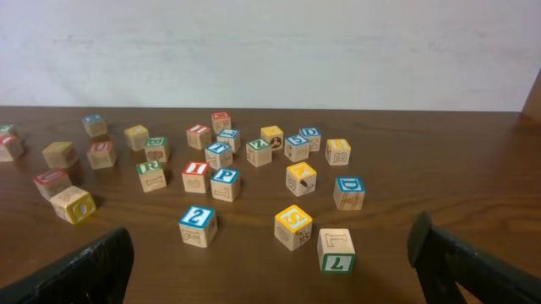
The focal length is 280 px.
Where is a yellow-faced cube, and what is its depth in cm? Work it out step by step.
Position in the image: (292, 219)
Edges: (278, 212), (306, 240)
Size in pixels = sqrt((306 - 278)^2 + (240 - 212)^2) = 40 px
Physical size ≈ 4.0 cm
Distance from the camera = focal length * physical size / size in pixels = 280 * 4.0 / 40 = 28.0 cm
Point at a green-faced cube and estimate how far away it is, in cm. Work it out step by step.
Position in the image: (335, 244)
Edges: (336, 229), (336, 273)
Size in pixels = 273 - 229 = 44 px
Physical size ≈ 4.1 cm
Distance from the camera = focal length * physical size / size in pixels = 280 * 4.1 / 44 = 26.1 cm
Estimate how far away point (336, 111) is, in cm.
60.1
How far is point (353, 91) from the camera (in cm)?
59.0
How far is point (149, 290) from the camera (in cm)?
25.2
